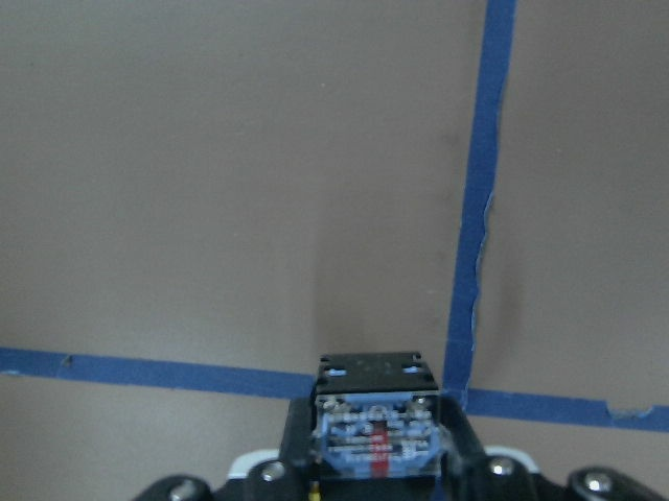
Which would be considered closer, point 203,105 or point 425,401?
point 425,401

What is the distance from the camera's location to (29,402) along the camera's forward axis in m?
0.18

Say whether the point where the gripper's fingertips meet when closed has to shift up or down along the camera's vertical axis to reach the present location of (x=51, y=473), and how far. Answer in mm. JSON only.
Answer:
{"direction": "down", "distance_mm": 25}

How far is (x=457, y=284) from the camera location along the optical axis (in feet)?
0.55

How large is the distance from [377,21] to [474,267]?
8.9 centimetres

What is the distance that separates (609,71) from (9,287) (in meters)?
0.22

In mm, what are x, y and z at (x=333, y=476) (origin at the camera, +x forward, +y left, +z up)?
(134, 1, -62)

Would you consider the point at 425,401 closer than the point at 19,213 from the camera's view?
Yes

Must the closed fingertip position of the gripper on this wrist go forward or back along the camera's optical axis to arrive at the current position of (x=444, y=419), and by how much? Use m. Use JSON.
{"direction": "back", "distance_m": 0.022}

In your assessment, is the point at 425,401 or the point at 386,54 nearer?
the point at 425,401

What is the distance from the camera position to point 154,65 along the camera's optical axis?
16.4cm

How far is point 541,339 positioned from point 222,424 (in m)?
0.12

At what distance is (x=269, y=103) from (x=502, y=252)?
0.09 meters

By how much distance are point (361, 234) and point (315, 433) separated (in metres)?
0.07

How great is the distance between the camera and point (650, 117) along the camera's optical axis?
0.16 metres

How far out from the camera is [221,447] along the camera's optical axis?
17.7cm

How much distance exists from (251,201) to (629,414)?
153 mm

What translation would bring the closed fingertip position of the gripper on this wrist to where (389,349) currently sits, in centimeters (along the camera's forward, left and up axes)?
(1.1, -0.7, 2.3)

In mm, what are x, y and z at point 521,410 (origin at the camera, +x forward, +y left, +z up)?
(172, -66, -57)

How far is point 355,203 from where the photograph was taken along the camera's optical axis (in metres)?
0.17

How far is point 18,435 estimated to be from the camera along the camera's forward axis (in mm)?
179

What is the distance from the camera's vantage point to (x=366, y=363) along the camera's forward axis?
153mm

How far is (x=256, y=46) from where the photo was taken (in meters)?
0.16

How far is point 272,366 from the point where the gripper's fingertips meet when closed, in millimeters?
41

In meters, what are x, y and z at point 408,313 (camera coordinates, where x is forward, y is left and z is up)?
(0.170, -0.025, -0.022)
